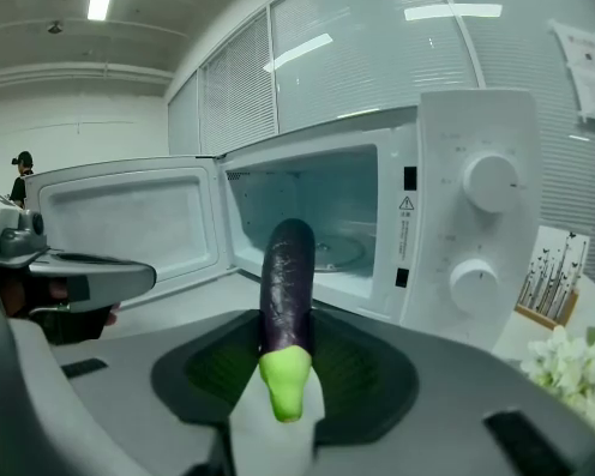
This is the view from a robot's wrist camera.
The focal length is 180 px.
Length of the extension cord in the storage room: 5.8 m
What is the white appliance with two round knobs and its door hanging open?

A microwave oven

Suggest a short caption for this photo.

Gripper holding an eggplant at an open microwave

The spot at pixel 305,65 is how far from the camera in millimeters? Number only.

776

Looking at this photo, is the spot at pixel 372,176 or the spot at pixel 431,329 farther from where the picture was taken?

spot at pixel 372,176

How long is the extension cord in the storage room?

5.8 m

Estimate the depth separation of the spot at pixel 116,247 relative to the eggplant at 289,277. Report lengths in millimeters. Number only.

97

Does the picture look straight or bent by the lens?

It looks bent, with the curved lines typical of a wide-angle or fisheye lens.

